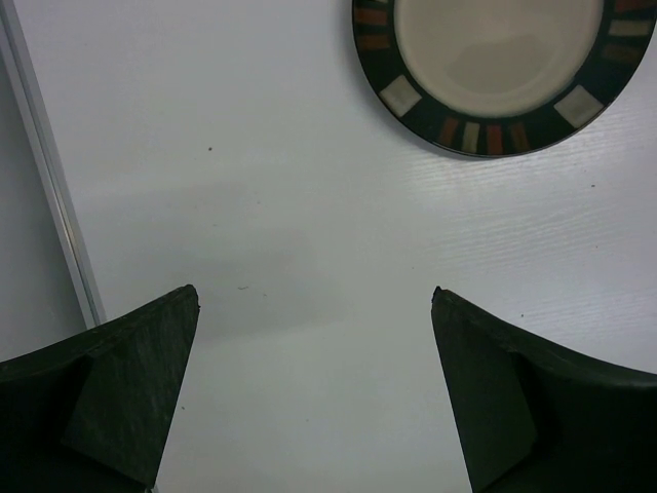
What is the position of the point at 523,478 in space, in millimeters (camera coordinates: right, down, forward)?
(39, 47, 81)

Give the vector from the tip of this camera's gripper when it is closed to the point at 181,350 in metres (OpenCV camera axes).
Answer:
(-0.044, 0.016, -0.016)

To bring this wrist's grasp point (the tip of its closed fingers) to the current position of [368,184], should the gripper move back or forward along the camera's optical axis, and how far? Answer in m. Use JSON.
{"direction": "forward", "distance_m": 0.200}

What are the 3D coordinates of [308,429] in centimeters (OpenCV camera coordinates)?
(-2.3, 17.9, 39.2)

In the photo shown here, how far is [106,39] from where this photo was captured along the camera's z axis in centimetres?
34.2

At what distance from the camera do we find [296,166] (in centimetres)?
35.1

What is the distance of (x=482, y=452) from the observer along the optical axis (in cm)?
10.1

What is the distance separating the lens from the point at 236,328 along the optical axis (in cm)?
37.8

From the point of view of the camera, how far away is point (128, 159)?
35.8 cm

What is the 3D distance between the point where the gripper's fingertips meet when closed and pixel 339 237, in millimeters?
212

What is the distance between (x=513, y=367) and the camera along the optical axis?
8.3 centimetres

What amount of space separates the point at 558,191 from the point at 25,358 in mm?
371

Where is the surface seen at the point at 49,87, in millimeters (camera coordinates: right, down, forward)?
(-250, -141, 352)

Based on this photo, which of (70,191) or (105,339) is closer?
(105,339)

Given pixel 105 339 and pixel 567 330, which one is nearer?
pixel 105 339

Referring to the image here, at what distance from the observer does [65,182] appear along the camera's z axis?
0.366 m

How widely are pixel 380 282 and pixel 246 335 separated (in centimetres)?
13.5

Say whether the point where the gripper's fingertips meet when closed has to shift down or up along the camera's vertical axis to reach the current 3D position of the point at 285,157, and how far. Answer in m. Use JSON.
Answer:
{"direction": "up", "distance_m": 0.096}

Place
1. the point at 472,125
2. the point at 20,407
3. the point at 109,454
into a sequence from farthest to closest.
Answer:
the point at 472,125, the point at 109,454, the point at 20,407

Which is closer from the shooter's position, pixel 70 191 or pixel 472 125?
pixel 472 125

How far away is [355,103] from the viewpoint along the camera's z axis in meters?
0.339

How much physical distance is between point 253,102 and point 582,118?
0.872 feet

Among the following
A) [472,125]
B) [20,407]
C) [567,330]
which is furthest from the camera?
[567,330]

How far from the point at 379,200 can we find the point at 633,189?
0.704 feet

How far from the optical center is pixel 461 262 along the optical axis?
0.356m

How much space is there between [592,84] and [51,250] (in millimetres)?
495

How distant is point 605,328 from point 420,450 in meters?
0.205
